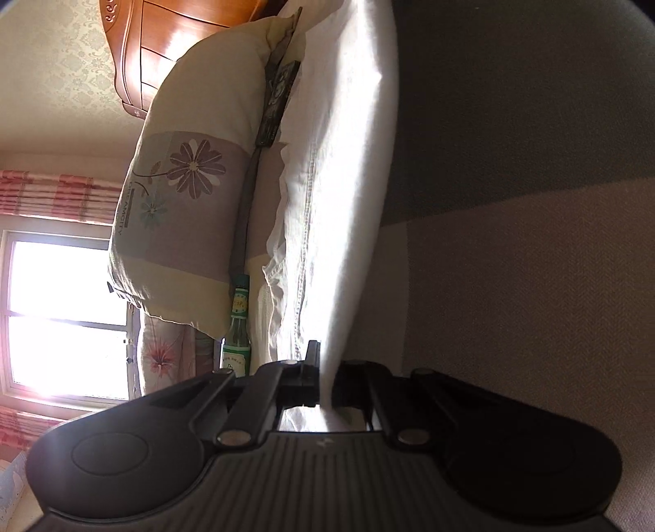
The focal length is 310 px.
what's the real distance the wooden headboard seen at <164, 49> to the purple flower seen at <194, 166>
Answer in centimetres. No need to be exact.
Close to 86cm.

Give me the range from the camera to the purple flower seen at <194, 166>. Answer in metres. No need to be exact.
Looks like 0.47m.

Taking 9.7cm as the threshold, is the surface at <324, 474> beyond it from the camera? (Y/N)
N

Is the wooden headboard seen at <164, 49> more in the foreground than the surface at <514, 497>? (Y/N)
N

